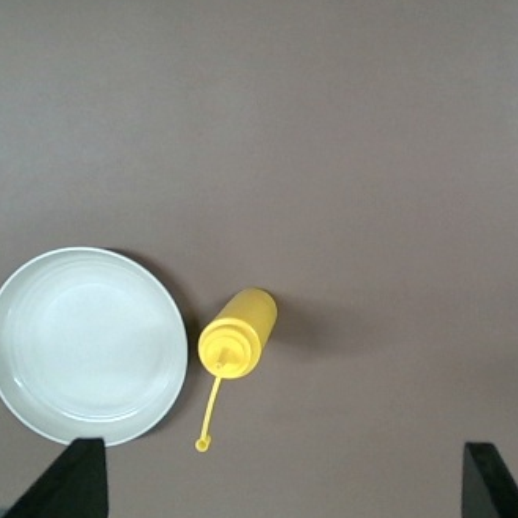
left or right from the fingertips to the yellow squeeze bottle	left
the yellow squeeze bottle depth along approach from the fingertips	11 inches
